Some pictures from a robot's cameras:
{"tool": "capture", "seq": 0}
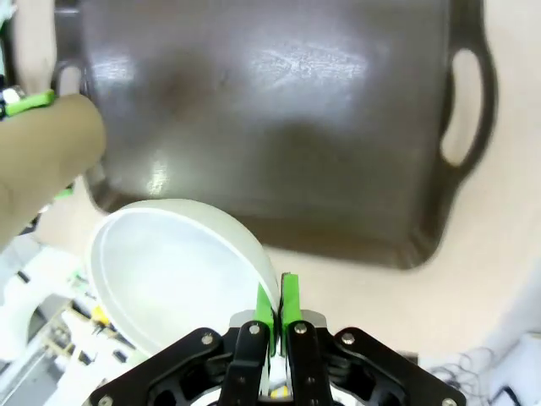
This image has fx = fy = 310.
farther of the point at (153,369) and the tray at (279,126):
The tray at (279,126).
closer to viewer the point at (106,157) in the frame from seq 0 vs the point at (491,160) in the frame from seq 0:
The point at (491,160) in the frame from seq 0.
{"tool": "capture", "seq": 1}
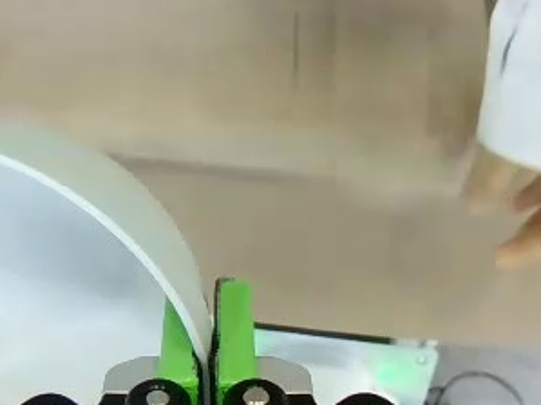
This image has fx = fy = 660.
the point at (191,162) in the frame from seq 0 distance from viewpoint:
29 centimeters.
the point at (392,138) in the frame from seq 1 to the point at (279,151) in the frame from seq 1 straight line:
7 centimeters.
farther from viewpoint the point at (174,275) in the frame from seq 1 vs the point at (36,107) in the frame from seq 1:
The point at (36,107) in the frame from seq 1.
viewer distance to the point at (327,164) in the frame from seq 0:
25 centimeters.
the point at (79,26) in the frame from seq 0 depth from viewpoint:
25 centimeters.
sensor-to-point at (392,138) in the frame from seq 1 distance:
40 centimeters.
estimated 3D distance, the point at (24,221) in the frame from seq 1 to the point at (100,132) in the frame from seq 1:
27 centimeters.
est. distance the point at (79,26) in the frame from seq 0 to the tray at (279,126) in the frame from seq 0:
25 centimeters.
